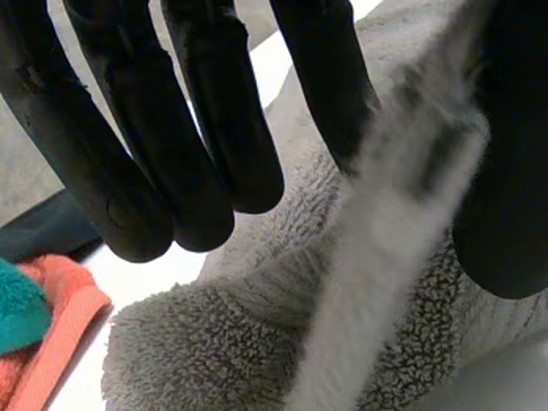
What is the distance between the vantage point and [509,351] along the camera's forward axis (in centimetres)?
16.4

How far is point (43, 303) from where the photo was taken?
12.22 inches

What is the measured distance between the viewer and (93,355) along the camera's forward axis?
27.1 cm

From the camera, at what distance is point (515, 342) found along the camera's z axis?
0.165 meters

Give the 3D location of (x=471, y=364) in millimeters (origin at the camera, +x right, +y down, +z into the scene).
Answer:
(54, 44, 165)

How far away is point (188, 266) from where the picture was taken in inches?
12.02

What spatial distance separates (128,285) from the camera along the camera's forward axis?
321 mm

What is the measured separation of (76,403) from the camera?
0.249 m

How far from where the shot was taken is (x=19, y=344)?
29.6 cm

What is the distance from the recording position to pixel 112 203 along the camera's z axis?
0.123 metres
